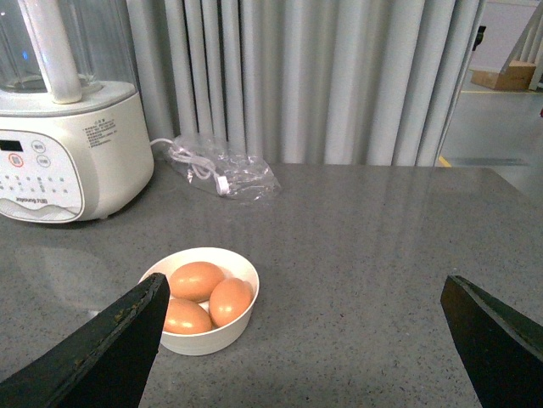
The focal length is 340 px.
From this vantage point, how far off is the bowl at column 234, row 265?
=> That's 37.8 centimeters.
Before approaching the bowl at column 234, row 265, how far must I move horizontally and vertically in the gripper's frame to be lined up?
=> Move the gripper 5.0 centimeters to the left and 17.5 centimeters down.
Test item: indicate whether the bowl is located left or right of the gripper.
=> That's left.
